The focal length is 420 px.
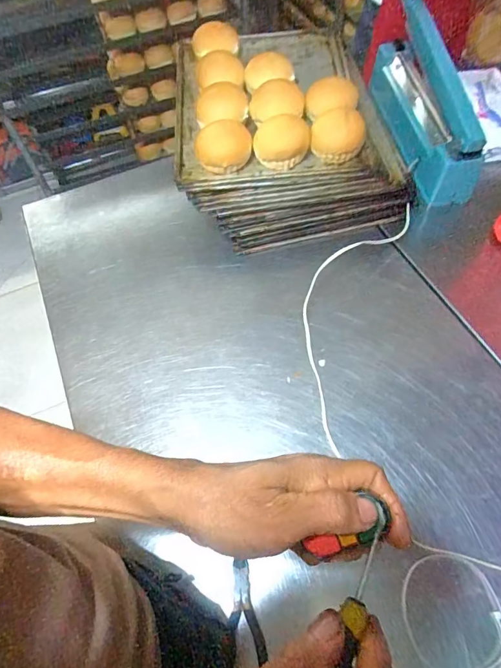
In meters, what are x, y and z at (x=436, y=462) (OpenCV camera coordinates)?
(0.249, 0.172, 0.556)

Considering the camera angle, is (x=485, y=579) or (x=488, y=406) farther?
(x=488, y=406)

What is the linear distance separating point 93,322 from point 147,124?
3.549ft

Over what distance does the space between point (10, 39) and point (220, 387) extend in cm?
145.8

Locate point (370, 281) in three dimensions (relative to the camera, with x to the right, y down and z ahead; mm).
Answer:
(203, -89, 715)

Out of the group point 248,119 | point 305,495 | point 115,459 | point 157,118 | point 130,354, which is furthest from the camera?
point 157,118

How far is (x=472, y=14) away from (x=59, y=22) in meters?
1.16

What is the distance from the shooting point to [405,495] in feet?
1.74

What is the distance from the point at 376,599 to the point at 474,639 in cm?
10.3

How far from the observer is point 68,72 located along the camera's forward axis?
57.27 inches

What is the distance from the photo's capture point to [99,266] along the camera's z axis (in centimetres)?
76.9

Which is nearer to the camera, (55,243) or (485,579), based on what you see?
(485,579)

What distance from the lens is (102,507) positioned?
267 mm

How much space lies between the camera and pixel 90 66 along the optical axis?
1423mm

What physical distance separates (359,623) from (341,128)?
27.19 inches

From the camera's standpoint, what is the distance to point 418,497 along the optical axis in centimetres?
53.1

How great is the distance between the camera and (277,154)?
716mm

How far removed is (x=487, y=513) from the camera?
51.8 cm

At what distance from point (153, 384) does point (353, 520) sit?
46.3 centimetres

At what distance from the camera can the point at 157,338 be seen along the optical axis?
2.232ft

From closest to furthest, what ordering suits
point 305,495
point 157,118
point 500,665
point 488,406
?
point 305,495, point 500,665, point 488,406, point 157,118

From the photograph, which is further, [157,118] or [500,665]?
[157,118]

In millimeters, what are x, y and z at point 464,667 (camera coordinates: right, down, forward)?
(227, 353, 433)
